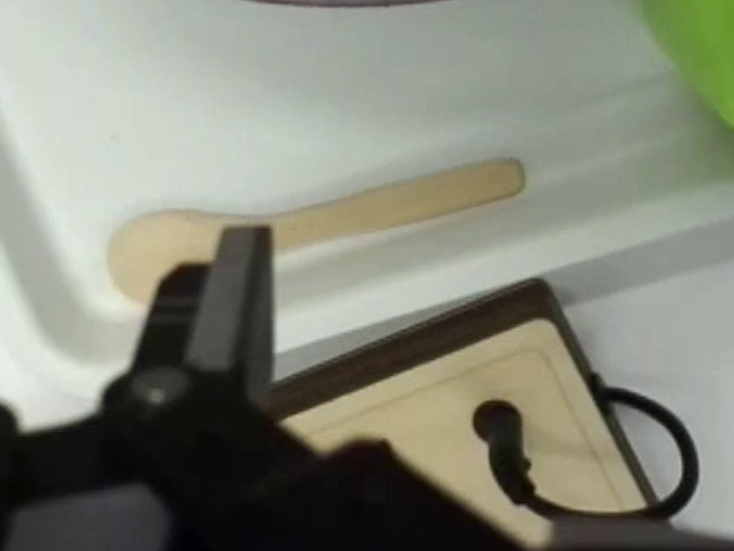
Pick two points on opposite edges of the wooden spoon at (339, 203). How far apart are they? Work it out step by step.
Actual size ≈ 12.3 cm
Edges: (108, 270), (493, 159)
Size in the image = √((493 - 108)² + (270 - 159)²) = 401 px
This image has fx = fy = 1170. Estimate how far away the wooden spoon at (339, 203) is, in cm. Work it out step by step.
Depth = focal length · actual size / size in the image = 1170 · 12.3 / 401 = 35.9 cm
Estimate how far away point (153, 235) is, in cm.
35.4
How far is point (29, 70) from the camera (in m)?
0.348
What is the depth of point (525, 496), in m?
0.311
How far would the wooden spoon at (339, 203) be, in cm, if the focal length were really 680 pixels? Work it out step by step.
Depth = focal length · actual size / size in the image = 680 · 12.3 / 401 = 20.9 cm
